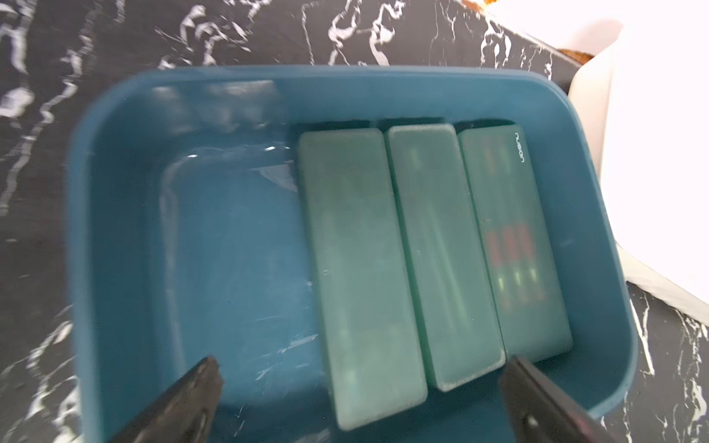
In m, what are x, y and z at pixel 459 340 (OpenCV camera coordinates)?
(0.081, 0.085, 0.223)

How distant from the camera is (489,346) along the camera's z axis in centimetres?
23.0

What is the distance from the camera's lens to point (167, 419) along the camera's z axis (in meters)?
0.071

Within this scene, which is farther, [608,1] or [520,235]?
[608,1]

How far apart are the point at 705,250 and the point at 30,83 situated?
2.042 ft

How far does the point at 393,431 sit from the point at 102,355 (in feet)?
0.616

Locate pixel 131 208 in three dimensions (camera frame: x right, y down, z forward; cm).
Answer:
(-13.6, -0.8, 18.3)

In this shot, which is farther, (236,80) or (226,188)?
(226,188)

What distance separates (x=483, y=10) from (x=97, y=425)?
484mm

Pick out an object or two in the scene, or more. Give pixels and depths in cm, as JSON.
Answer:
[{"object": "blue box", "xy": [92, 224], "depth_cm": 14.7}, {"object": "outermost case", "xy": [515, 243], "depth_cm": 25.0}]

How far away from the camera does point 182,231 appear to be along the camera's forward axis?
0.212 meters

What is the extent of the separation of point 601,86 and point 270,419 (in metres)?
0.406

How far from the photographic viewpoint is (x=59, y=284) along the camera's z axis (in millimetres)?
192

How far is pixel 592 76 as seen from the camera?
295 millimetres

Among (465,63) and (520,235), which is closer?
(520,235)

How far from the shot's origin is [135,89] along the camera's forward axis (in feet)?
0.492

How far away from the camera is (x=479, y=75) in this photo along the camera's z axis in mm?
212

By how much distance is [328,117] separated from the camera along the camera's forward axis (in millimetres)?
213
